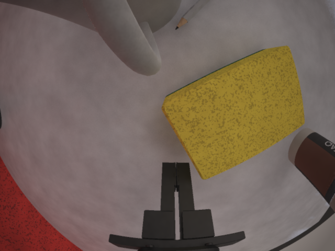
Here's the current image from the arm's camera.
farther target (point (75, 179), the sponge at (237, 110)) - point (75, 179)
point (300, 49) camera depth - 93 mm
which nearer point (312, 174) or point (9, 119) - point (312, 174)
point (158, 144) z distance from camera - 138 mm
point (29, 165) camera depth - 172 mm
point (106, 161) range from camera - 150 mm
